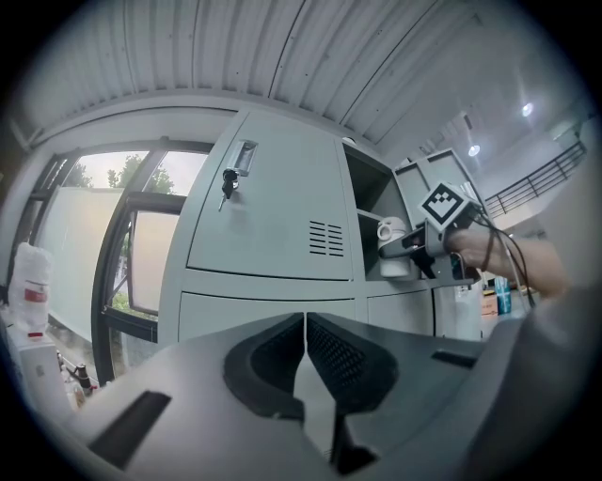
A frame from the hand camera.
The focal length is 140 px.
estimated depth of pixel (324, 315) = 100 mm
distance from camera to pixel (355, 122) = 1160 mm
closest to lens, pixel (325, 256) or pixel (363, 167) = Pixel (325, 256)
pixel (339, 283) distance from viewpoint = 229 mm
